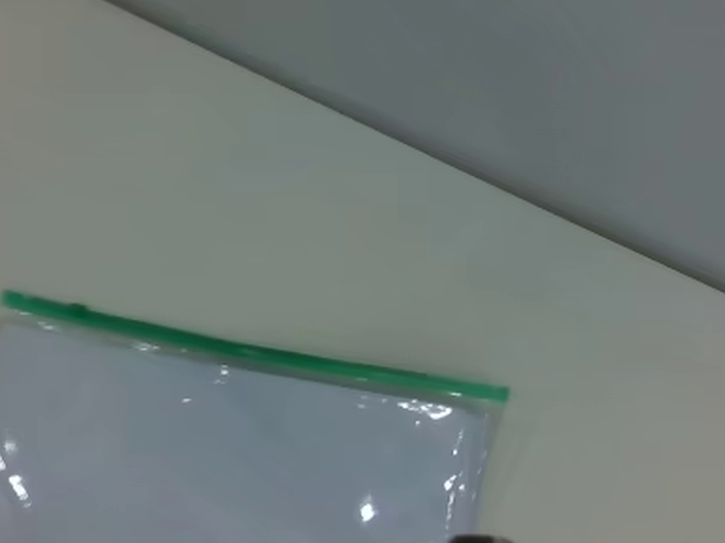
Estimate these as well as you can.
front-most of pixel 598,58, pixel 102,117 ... pixel 598,58
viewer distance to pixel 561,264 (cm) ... 76.9
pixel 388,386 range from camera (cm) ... 71.8
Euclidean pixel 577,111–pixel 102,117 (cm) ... 33.0
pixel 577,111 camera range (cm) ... 70.0
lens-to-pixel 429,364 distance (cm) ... 72.7
